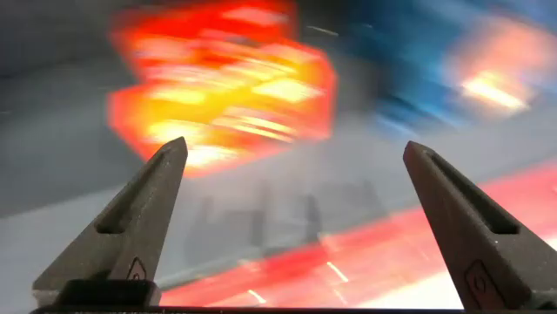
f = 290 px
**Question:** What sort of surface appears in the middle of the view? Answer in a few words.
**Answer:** A blurry grey surface

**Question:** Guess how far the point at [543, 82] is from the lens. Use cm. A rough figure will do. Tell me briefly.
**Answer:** Maybe 32 cm.

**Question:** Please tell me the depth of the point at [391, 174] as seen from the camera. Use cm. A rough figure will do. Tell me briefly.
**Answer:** 32 cm from the camera.

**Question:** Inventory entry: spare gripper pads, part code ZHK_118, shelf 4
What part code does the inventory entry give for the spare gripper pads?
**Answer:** The part code is ZHK_118.

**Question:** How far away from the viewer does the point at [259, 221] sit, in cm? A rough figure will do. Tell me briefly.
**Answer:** Around 30 cm.

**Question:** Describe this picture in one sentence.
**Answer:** Two dark gripper fingers reach in from the bottom corners over a very blurry grey area, with bright red and orange shapes at the top, a blue patch at the upper right and a red band at the lower right.

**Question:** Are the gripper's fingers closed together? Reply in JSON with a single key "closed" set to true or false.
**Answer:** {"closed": false}

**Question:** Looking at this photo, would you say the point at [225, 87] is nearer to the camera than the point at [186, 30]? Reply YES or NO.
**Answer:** YES

